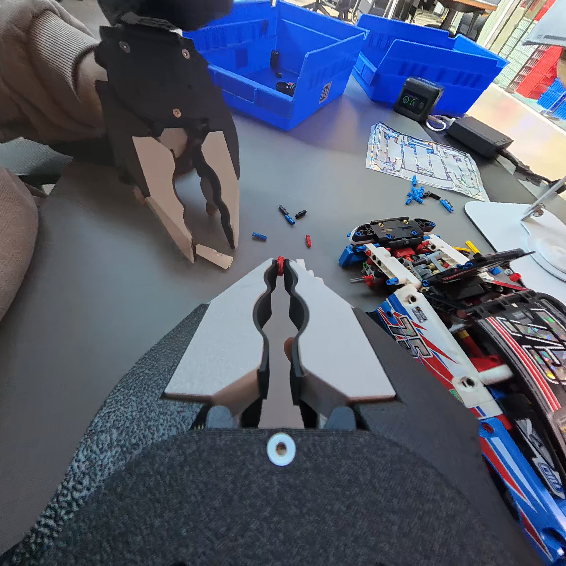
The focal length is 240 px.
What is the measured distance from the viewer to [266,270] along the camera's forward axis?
0.393 feet

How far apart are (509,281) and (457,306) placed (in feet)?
0.618

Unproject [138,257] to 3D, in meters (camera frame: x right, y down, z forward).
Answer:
(-0.135, -0.023, 0.221)

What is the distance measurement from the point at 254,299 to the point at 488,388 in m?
0.165

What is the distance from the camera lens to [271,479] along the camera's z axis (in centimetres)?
4.5

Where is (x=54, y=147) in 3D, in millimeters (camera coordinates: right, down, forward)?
(-268, -158, 278)

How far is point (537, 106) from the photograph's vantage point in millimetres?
3401

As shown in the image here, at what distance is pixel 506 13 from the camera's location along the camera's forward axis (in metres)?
1.985

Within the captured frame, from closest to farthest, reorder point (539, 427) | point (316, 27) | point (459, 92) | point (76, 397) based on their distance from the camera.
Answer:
point (539, 427) → point (76, 397) → point (316, 27) → point (459, 92)

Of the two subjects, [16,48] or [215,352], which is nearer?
[215,352]

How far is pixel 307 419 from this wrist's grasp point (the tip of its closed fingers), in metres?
0.114

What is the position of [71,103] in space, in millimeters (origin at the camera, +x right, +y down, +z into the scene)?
(-192, -163, 216)

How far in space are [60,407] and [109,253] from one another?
0.418 ft

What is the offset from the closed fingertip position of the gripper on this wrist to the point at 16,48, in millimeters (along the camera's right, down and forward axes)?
(-216, -177, 40)

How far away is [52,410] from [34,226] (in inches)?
6.31

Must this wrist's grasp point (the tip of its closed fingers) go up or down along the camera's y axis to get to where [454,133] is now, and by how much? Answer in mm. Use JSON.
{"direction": "up", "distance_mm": 291}

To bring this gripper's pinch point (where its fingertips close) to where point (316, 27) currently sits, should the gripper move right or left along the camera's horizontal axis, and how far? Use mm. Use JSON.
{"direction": "right", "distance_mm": 70}

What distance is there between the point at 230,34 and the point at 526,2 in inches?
230.86

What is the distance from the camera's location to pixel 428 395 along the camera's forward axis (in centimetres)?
6.4

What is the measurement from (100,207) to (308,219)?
8.88 inches

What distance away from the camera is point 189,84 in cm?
18.2

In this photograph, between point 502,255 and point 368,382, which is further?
point 502,255

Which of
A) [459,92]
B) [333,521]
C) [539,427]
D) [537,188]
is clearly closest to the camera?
[333,521]

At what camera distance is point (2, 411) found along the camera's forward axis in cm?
14.6

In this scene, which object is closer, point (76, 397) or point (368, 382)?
point (368, 382)

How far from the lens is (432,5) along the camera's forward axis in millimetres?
2275

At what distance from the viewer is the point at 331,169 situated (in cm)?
35.7
